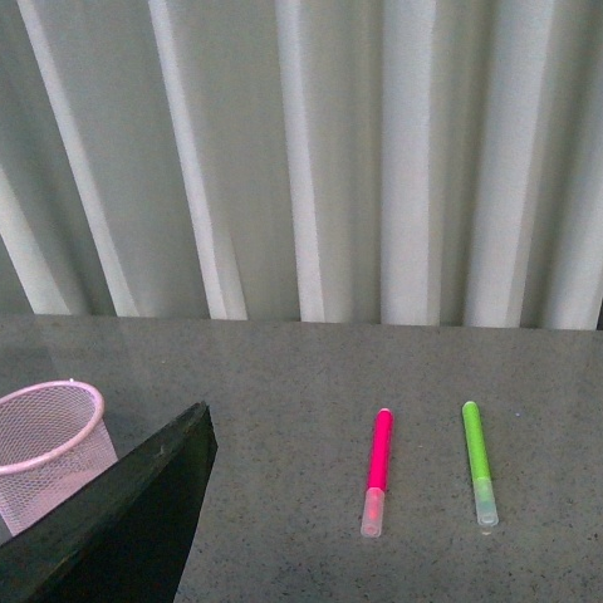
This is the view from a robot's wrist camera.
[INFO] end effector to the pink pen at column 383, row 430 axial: 26.7 cm.
